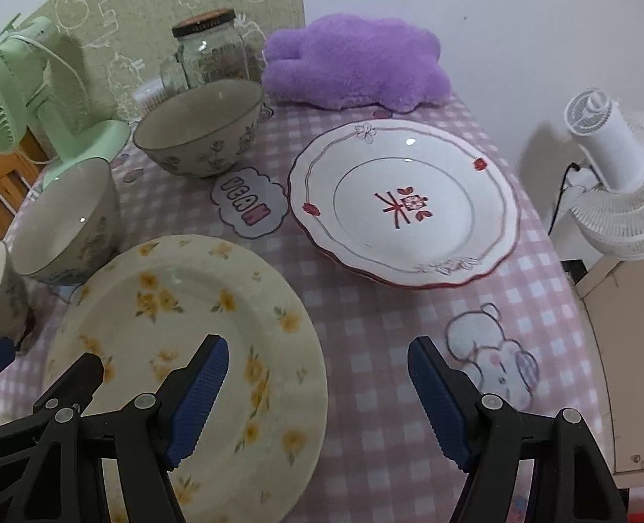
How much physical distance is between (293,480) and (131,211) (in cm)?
28.0

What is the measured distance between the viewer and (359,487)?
132mm

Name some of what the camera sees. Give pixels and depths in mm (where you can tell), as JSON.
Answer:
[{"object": "glass jar", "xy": [215, 49]}, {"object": "white fan", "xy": [628, 182]}, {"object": "purple plush cushion", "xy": [359, 64], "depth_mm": 278}]

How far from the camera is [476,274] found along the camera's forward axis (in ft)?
0.538

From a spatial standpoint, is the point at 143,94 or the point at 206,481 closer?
the point at 206,481

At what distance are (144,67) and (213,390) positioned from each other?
466 millimetres

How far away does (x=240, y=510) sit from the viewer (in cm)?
10.3

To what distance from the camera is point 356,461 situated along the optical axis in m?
0.141

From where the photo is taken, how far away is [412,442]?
14.5 cm

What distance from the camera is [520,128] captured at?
44.2 centimetres

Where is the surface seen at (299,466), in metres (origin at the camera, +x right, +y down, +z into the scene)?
(-0.010, 0.094, 0.115)

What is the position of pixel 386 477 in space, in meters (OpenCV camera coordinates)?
(0.037, 0.120, 0.134)

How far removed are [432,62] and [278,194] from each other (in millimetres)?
249

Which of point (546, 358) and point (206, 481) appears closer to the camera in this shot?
point (206, 481)

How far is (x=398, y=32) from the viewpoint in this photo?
26.6cm

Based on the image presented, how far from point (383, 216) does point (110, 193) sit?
215 millimetres

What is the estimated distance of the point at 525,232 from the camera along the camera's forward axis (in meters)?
0.217

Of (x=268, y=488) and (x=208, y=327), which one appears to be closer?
(x=268, y=488)
